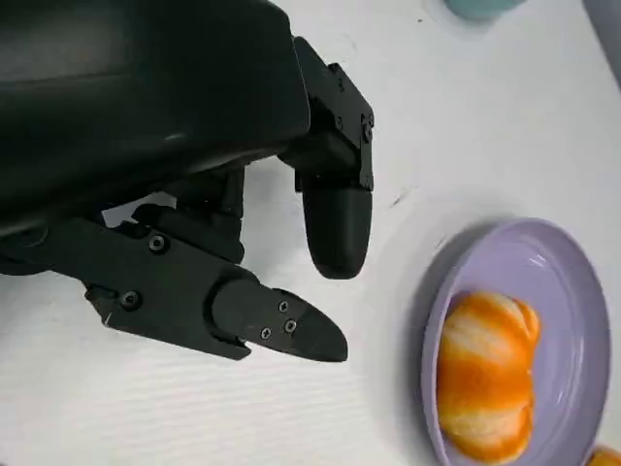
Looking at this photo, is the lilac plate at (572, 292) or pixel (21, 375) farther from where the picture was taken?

The lilac plate at (572, 292)

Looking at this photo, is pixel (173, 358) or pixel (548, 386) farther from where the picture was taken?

Pixel (548, 386)

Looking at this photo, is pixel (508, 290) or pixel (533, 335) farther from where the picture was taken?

Pixel (508, 290)

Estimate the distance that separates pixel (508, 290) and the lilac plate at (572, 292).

~6.7 cm

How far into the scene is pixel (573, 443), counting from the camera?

~28.4 cm

